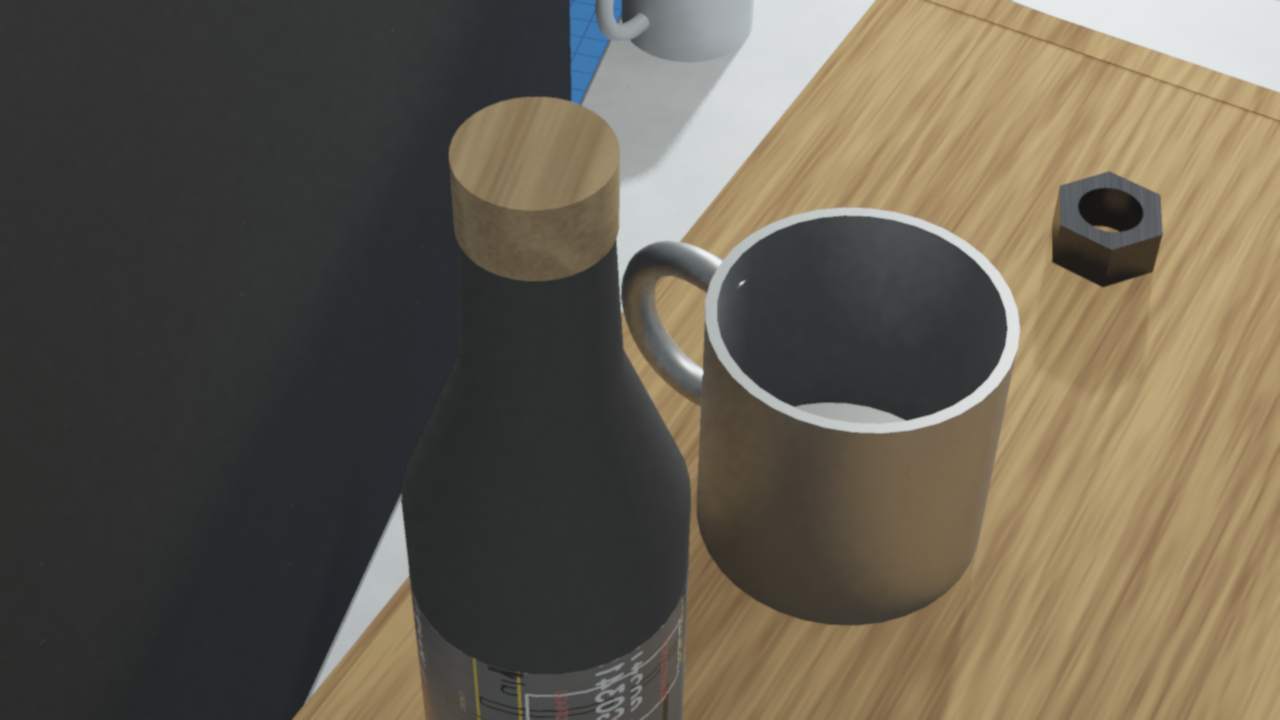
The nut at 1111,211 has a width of 3.4 cm.
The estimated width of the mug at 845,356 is 8.7 cm.
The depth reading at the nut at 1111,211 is 69.6 cm.
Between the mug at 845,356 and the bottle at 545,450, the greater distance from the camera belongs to the mug.
